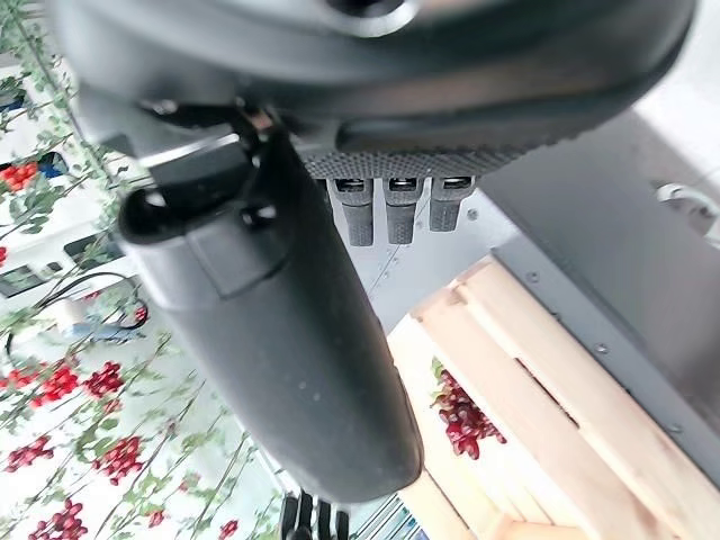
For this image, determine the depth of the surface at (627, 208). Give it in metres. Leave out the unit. 0.408
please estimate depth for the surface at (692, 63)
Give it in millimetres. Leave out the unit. 449
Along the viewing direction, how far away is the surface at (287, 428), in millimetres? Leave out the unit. 73
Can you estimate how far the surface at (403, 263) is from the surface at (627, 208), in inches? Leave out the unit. 11.0
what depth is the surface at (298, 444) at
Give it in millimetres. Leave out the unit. 76
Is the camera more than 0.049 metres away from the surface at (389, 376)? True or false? True
